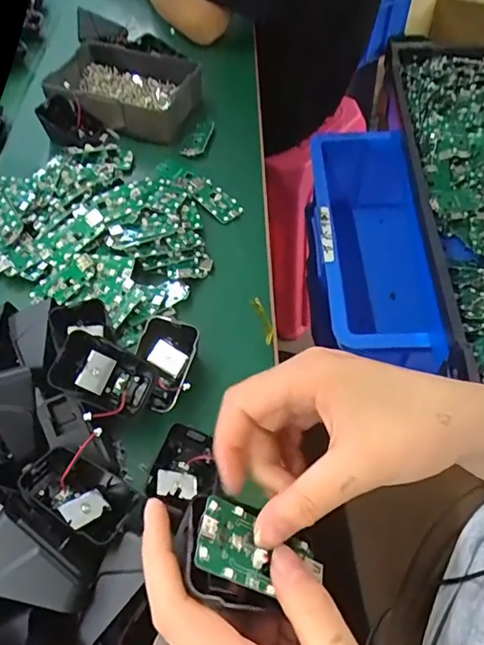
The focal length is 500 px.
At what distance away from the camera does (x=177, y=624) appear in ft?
0.64

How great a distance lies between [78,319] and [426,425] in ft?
0.90

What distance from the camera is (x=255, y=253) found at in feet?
1.58

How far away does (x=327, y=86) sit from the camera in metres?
0.93

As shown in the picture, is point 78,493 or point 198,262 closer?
point 78,493

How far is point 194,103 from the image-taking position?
0.61 m

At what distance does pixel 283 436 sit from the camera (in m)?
0.28

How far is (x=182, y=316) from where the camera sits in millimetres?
440

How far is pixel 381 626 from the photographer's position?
0.44m

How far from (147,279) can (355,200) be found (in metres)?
0.53

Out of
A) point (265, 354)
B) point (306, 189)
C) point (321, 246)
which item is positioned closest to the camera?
point (265, 354)

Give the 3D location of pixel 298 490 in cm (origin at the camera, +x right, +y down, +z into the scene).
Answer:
(2.5, 7.5, 22.3)

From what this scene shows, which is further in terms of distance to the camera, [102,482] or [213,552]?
[102,482]

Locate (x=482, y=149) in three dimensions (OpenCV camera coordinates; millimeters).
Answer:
(322, -232, 672)

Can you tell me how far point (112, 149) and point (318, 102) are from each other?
22.26 inches

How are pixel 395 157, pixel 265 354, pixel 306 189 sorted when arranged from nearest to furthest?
pixel 265 354
pixel 395 157
pixel 306 189

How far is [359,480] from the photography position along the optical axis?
21.8 cm

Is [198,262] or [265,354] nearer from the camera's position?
[265,354]

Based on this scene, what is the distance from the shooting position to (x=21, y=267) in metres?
0.46

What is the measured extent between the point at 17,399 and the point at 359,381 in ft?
0.76

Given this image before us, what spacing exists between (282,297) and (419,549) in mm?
818

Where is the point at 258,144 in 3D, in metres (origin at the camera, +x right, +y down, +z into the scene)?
(0.019, -0.212, 0.596)

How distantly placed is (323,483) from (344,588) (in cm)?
29.8
